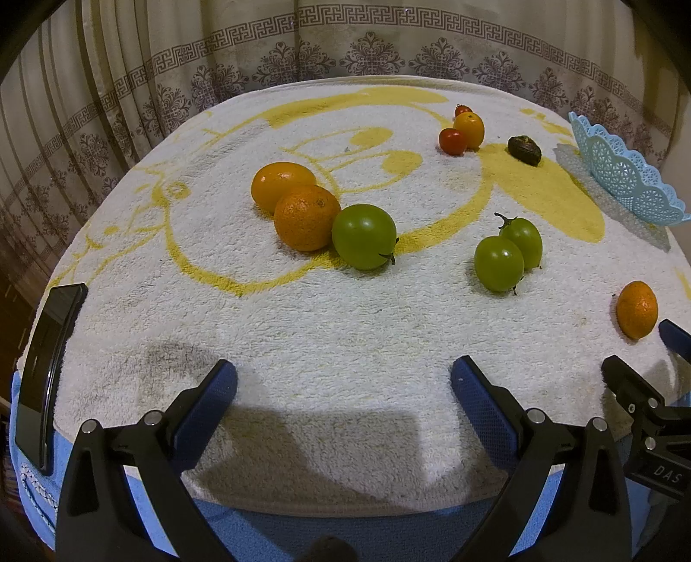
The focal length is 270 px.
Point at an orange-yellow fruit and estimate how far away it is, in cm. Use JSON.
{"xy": [305, 213], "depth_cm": 13.5}
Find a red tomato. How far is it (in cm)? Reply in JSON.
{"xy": [452, 141], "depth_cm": 20.5}
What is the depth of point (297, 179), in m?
0.159
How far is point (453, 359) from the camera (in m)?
0.110
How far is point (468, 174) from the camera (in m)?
0.196
